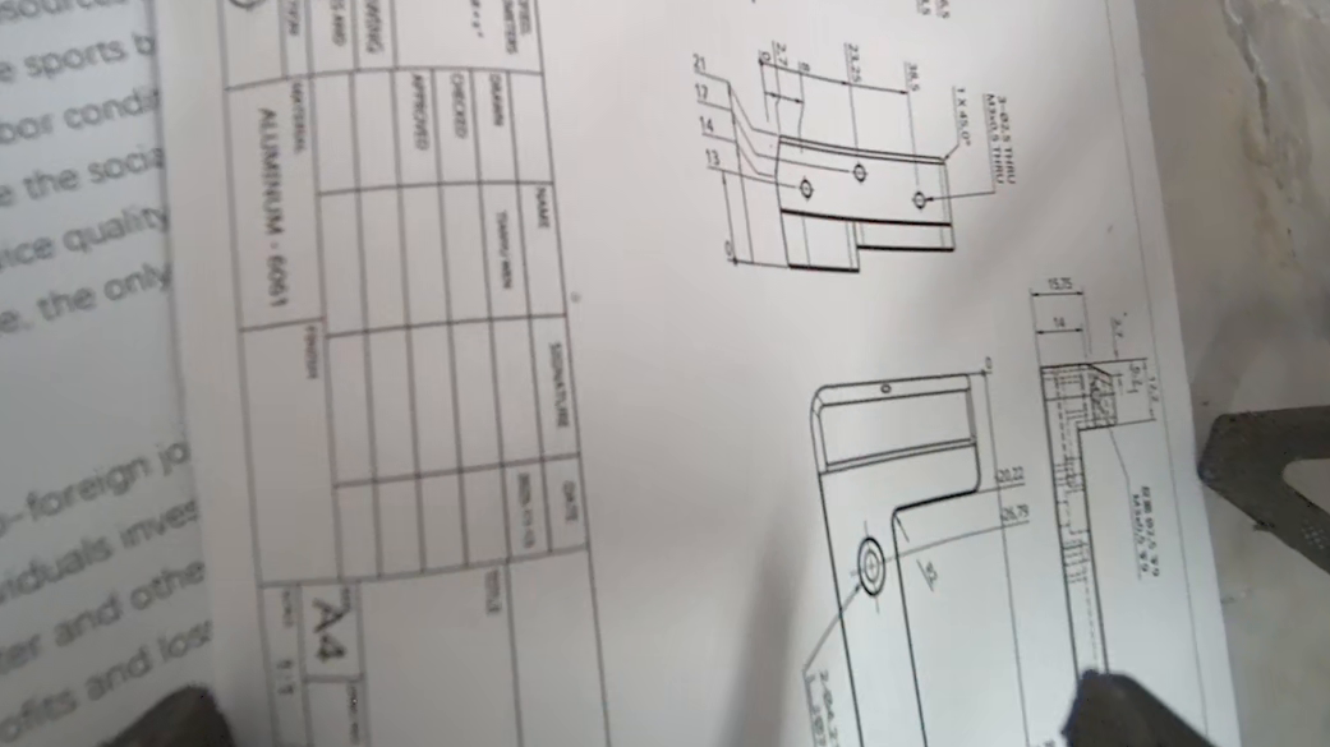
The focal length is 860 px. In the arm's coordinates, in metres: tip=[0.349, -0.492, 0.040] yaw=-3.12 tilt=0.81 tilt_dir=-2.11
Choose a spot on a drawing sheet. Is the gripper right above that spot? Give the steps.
Drawing sheet: at (685, 355)
Spot straight below the gripper: (557, 692)
Offset right in the image ≈ 0.019 m
Offset up in the image ≈ 0.042 m
Image right, in the arm's axes = (cos(yaw), sin(yaw)) = (cos(-3.12), sin(-3.12)) = (-1.000, -0.022)
Image up, in the arm's axes = (-sin(yaw), cos(yaw)) = (0.022, -1.000)
Move = offset right × image right + offset up × image up = 0.019 × (-1.000, -0.022) + 0.042 × (0.022, -1.000) = (-0.018, -0.042) m
Goal = tip + move = (0.349, -0.492) + (-0.018, -0.042) = (0.331, -0.534) m
Length of the move = √((-0.018)² + (-0.042)²) = 0.046 m
Lined up (within 0.02 m)? 0.046 ≥ 0.02, so no
